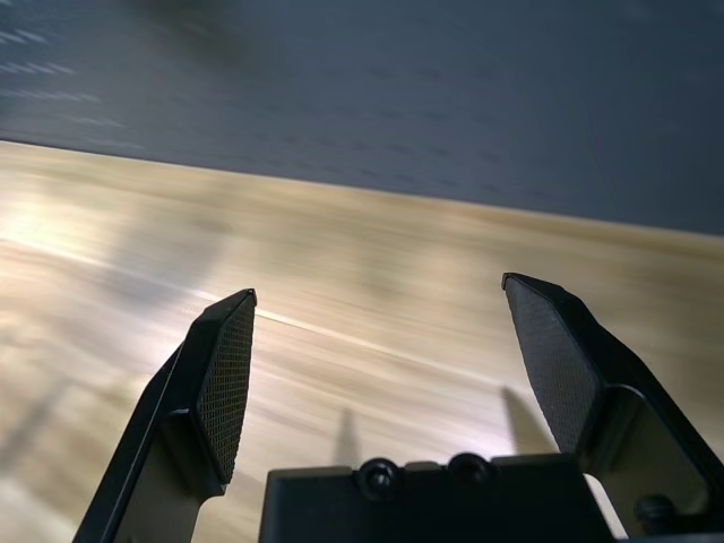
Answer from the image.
- deeper object, point (105, 516) vs point (540, 318): point (540, 318)
- point (261, 369) depth (from camera): 23.6 cm
- Euclidean distance point (45, 215) to point (540, 318): 37.4 cm
- depth at point (542, 350): 10.5 cm
- depth at point (167, 406): 8.0 cm
